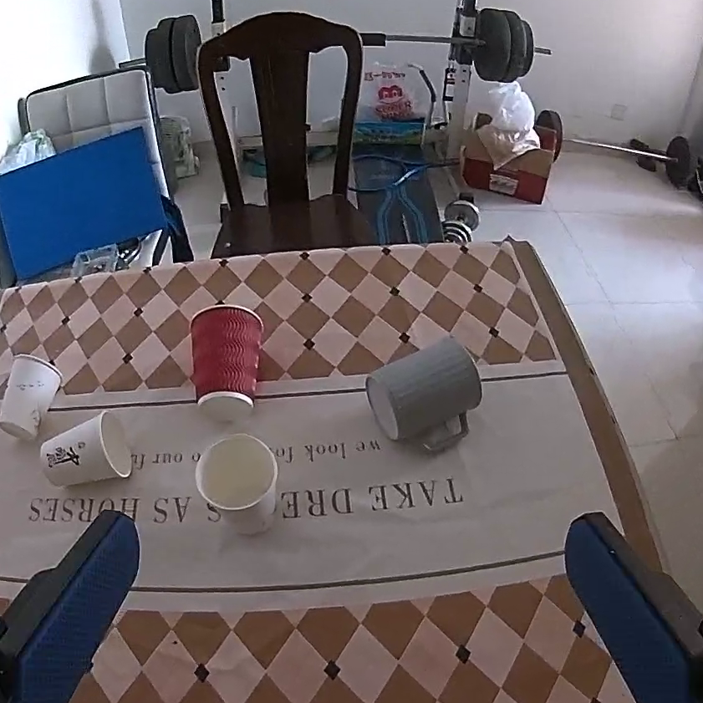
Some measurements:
1. If the red cup at (226, 333) slid steadily rightward across the picture while the grey mug stayed put, would their side-to-side gap shrink at first?
Yes
2. If this photo were mirrored by mistake, on which side of the printed white cup at (31, 386) would the grey mug appear, left or right?
Left
3. Nudge the printed white cup at (31, 386) a little leftward in the picture: are the white paper cup at (236, 473) and the printed white cup at (31, 386) then closer together or further apart?
Further apart
